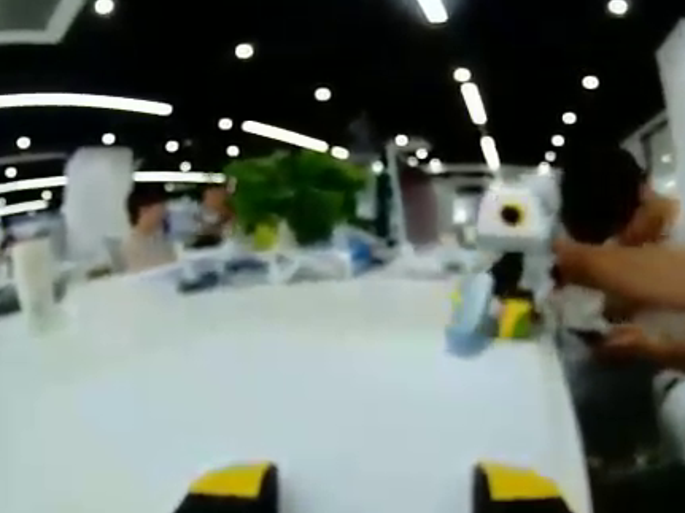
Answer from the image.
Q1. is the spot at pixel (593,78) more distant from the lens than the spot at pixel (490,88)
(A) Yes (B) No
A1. B

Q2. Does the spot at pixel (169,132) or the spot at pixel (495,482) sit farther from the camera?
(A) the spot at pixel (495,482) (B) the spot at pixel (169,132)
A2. B

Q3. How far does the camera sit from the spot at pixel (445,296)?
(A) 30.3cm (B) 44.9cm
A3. B

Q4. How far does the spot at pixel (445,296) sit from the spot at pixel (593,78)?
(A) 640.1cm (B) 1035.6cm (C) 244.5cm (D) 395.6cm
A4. D

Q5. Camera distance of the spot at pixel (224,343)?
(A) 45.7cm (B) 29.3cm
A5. B

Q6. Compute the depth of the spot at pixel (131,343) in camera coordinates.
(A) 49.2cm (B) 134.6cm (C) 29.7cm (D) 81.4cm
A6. C

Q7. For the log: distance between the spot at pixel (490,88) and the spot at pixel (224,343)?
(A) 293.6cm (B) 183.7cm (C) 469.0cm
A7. C

